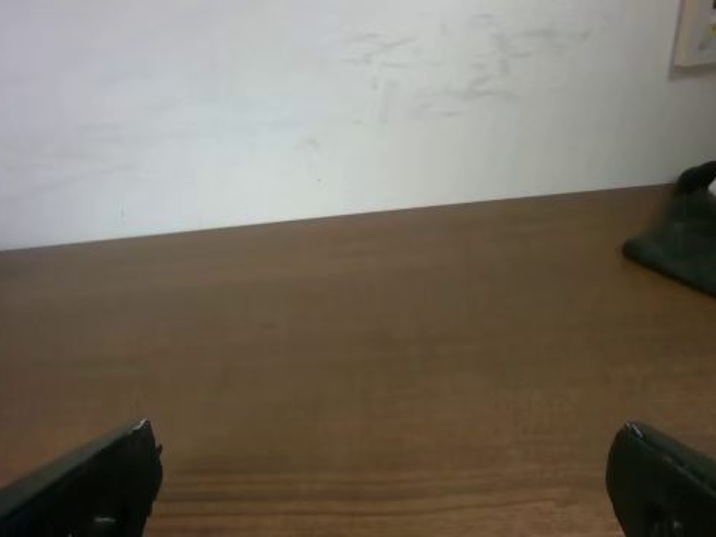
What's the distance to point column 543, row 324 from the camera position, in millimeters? 382 mm.
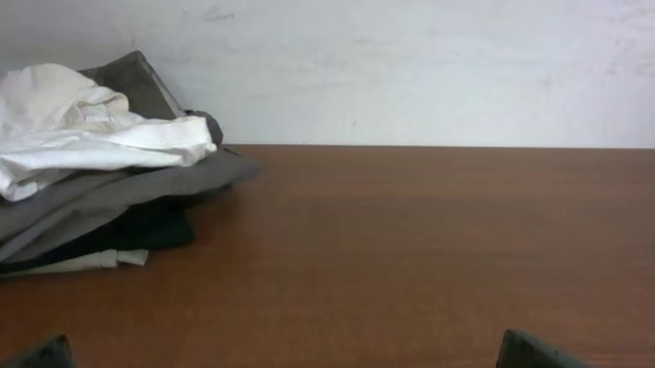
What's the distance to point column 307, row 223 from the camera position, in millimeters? 454 mm.
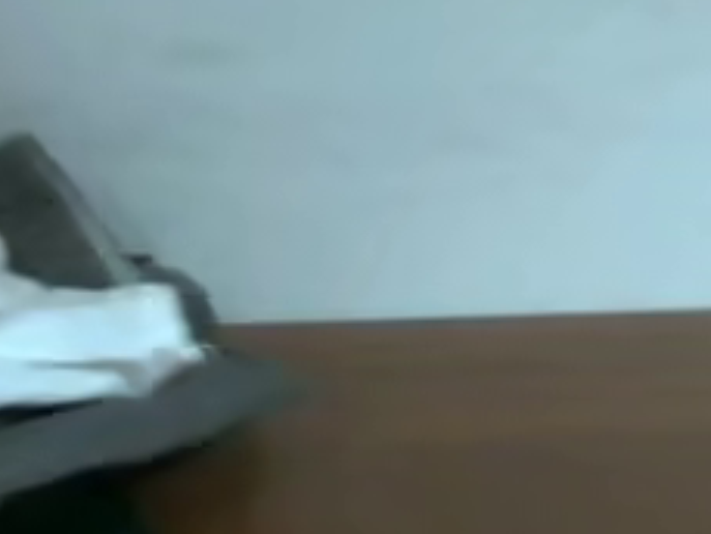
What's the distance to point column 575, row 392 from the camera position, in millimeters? 563 mm.
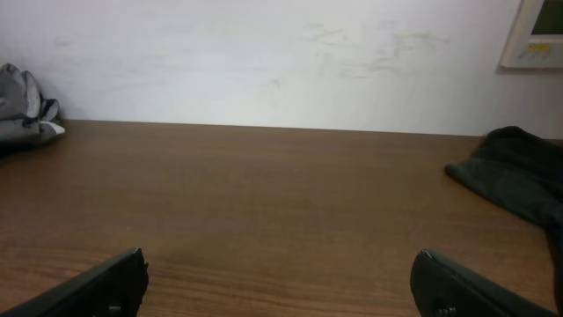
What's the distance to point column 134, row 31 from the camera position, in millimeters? 567 mm.
